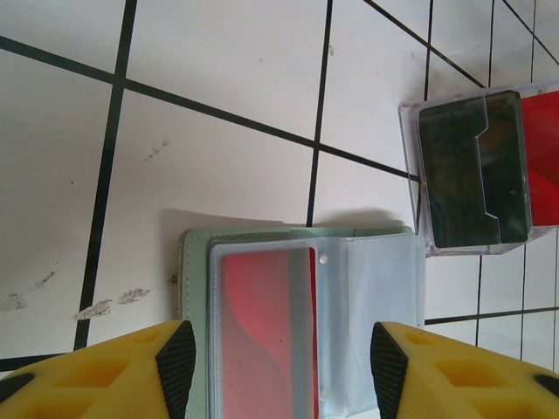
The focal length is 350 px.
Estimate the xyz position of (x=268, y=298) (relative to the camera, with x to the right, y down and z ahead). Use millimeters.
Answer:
(-4, 40, 158)

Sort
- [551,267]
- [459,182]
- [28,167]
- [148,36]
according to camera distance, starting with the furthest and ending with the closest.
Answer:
[551,267]
[459,182]
[148,36]
[28,167]

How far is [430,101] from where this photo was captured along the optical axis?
248 mm

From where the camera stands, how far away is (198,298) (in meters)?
0.14

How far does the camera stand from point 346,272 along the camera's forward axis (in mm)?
185

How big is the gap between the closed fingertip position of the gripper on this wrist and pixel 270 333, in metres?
0.07

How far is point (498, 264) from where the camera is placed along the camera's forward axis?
0.32 m

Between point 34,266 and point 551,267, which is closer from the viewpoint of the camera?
point 34,266

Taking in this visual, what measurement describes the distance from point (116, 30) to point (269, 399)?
165 millimetres

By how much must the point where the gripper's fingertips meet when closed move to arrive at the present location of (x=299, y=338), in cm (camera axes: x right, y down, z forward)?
(0.9, 2.7, 7.3)

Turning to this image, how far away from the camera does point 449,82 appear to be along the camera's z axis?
26.8 cm

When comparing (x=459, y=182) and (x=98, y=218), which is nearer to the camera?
(x=98, y=218)

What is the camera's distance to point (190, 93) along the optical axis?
0.14 metres

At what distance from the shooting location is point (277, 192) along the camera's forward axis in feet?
0.56

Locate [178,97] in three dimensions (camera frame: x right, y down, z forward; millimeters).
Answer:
(-41, -47, 141)

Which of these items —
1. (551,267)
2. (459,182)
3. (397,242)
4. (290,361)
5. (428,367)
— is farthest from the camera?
(551,267)

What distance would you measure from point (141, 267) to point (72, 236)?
26mm

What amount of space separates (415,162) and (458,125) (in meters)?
0.04

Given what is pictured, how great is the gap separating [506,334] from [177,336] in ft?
1.16

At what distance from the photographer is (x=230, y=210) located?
15.5 centimetres

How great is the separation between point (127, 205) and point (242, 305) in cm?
6.4

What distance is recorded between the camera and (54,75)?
0.12 m

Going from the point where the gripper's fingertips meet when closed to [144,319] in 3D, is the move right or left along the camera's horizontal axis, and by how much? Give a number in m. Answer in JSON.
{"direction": "left", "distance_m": 0.053}

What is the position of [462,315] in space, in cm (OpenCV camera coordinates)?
(14.9, 8.4, 27.7)

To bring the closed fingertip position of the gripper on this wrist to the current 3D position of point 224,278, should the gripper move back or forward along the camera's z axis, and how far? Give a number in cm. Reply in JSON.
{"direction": "forward", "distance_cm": 5.4}

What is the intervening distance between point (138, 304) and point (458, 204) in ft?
0.67

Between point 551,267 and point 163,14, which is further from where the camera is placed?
point 551,267
